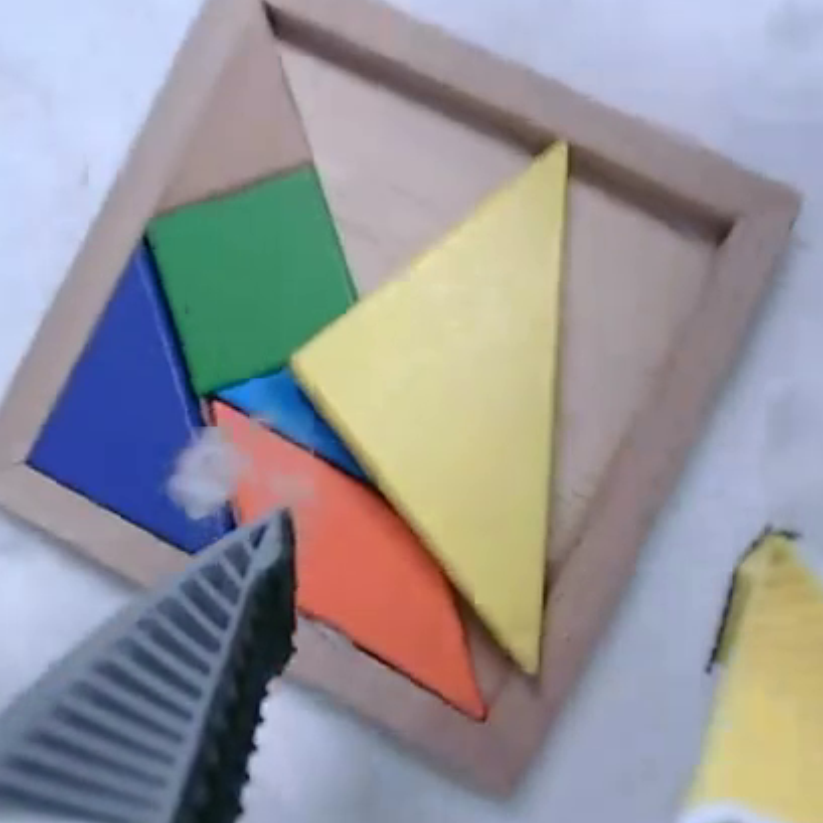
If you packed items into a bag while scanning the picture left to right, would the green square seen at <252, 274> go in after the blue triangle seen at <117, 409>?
Yes.
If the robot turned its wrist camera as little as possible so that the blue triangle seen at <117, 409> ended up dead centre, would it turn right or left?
Left.
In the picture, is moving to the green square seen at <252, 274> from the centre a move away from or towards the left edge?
Towards.
